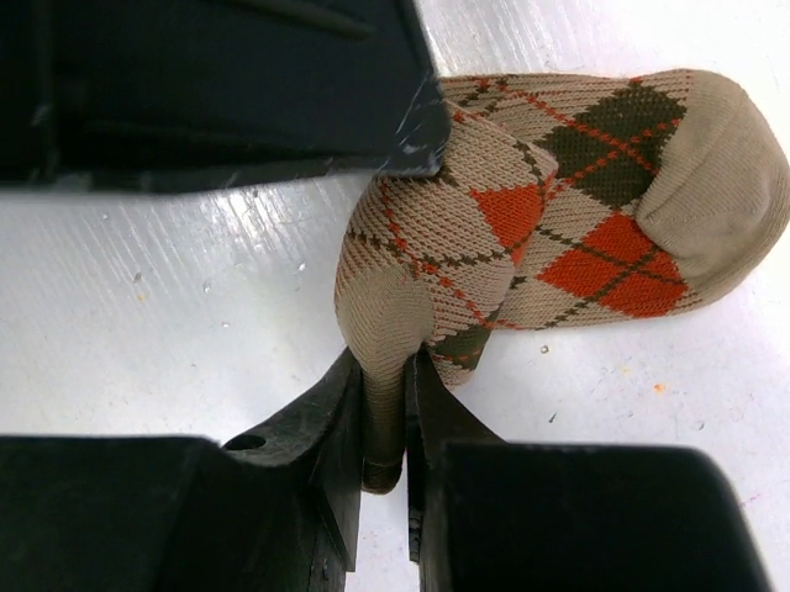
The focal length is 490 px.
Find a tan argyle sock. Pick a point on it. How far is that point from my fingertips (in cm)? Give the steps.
Where the fingertips would meet: at (387, 353), depth ≈ 14.9 cm
Tan argyle sock: at (590, 200), depth ≈ 14.7 cm
Ahead = object depth - fingertip depth = 14.7 - 14.9 = -0.2 cm
Right of the fingertips ≈ 6.2 cm
Down from the fingertips ≈ -4.7 cm
Straight-line distance = sqrt(ahead^2 + right^2 + down^2) = sqrt((-0.2)^2 + 6.2^2 + (-4.7)^2) = 7.8 cm
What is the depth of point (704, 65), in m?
0.151
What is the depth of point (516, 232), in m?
0.119
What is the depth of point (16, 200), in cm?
16.1
